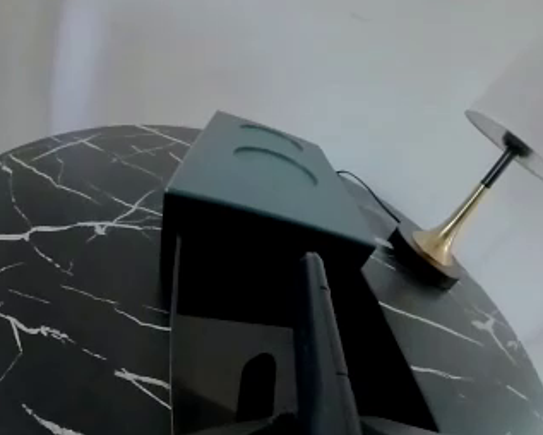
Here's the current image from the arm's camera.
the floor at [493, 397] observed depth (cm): not in frame
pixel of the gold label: no gold label visible
pixel of the container: [254, 216]
point [468, 399] depth from viewpoint (cm): 16.0
